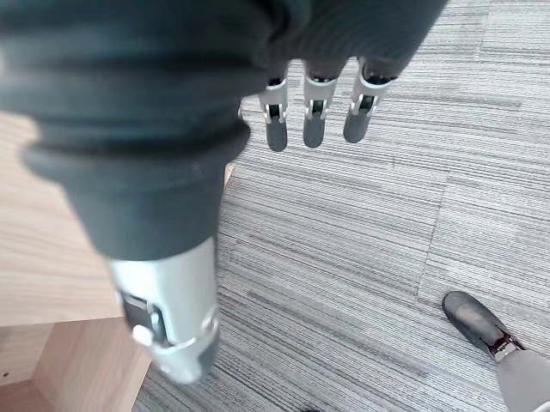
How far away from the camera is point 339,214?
63.9cm

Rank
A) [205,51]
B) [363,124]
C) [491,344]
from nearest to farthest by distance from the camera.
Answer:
1. [205,51]
2. [363,124]
3. [491,344]

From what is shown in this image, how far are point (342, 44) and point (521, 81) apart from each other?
2.526 ft

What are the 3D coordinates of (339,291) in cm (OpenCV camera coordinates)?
(17.1, 15.9, 59.8)

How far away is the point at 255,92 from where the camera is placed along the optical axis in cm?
6.1

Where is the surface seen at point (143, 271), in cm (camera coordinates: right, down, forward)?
(-2.8, 1.2, 6.4)

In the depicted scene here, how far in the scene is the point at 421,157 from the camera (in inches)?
23.85

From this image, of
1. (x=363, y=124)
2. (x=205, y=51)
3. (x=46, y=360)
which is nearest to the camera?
(x=205, y=51)

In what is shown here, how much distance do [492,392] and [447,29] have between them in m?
0.783

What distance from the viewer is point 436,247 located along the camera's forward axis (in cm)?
55.7

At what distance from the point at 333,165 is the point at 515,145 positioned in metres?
0.360

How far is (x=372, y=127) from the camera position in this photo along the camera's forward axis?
66.2 centimetres

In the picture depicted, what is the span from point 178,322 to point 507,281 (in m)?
0.651

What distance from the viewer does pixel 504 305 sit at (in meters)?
0.497

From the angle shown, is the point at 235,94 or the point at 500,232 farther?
the point at 500,232

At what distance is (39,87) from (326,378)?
655 millimetres

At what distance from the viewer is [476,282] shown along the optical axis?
521 millimetres

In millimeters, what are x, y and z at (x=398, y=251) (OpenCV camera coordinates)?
(290, 68, 578)

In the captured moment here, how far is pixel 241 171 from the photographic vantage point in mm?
770

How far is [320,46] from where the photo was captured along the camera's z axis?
0.219 ft

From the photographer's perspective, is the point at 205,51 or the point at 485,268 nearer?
the point at 205,51

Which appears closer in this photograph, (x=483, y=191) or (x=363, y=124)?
(x=363, y=124)

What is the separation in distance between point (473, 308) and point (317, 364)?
1.040 ft
